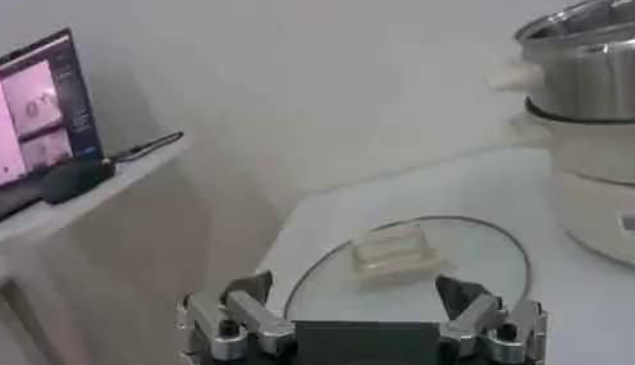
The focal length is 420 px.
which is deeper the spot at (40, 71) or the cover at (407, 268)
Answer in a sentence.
I'd go with the spot at (40, 71).
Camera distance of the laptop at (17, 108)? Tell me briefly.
83.7 centimeters from the camera.
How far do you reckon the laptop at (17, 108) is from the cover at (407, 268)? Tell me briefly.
Somewhere around 81.0 centimeters.
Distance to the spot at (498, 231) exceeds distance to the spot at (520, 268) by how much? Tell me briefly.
Around 7.7 centimeters deeper.
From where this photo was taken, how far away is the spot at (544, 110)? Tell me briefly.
Somewhere near 38.7 centimeters.
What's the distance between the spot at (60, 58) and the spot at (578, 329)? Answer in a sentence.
I'd say 89.0 centimeters.
